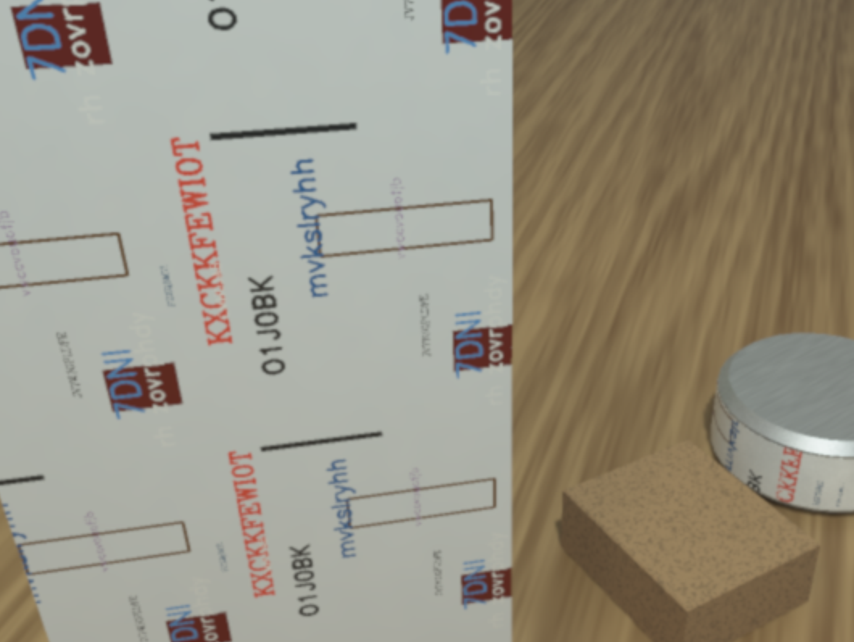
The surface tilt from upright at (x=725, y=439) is 0°.
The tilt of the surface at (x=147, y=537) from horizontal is 90°.
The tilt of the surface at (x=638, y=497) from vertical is 90°.
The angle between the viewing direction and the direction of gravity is 59°.
